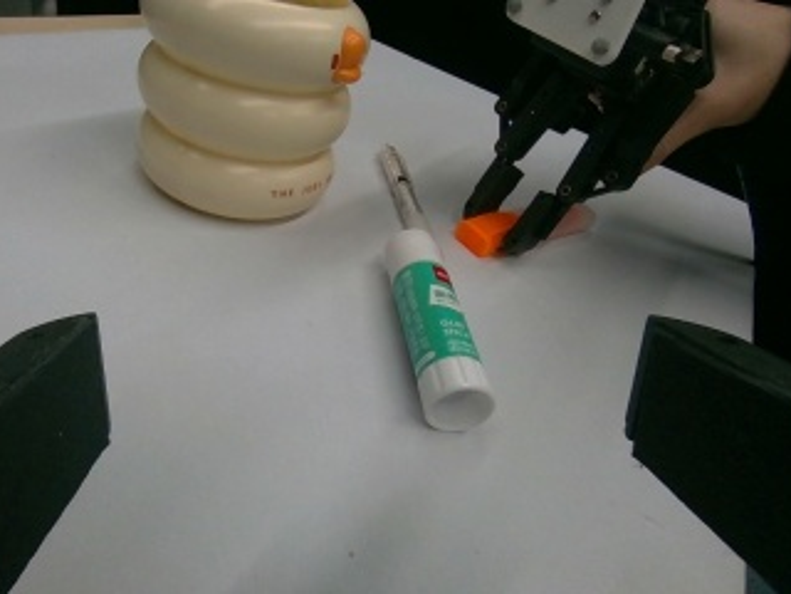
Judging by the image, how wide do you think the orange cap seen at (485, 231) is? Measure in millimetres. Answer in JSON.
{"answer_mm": 27}

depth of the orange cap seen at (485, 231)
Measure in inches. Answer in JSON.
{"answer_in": 11.8}

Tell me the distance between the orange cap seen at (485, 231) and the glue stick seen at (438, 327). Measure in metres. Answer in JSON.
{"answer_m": 0.118}

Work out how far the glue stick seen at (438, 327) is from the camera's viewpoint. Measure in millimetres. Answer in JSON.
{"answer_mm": 202}

